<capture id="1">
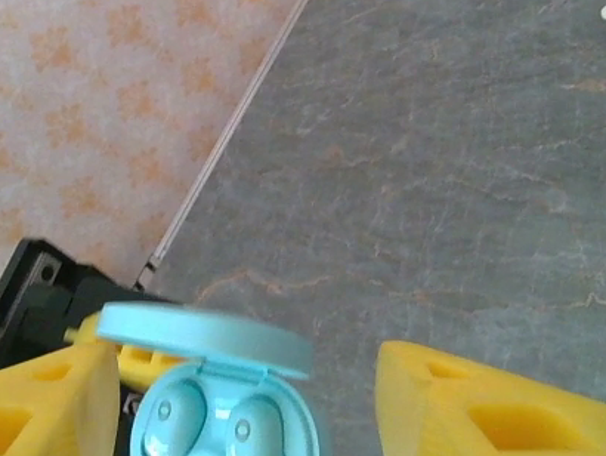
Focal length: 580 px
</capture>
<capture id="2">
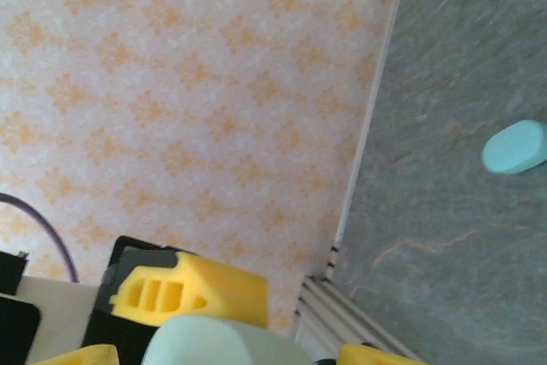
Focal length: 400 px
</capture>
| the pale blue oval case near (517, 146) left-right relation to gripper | right |
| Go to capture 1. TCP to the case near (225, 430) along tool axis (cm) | 3 |
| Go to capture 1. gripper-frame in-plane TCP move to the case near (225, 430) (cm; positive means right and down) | -1, 6 |
